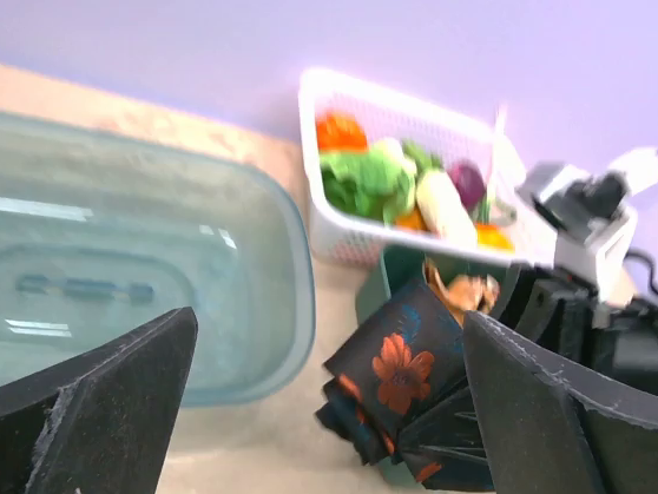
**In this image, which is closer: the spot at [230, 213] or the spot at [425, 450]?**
the spot at [425, 450]

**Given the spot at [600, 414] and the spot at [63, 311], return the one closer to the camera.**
the spot at [600, 414]

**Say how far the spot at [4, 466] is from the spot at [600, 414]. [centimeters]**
9.1cm

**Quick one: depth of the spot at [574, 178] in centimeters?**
22.8cm

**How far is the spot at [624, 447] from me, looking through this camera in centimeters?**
6.1cm

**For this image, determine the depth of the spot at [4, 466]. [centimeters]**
7.0cm

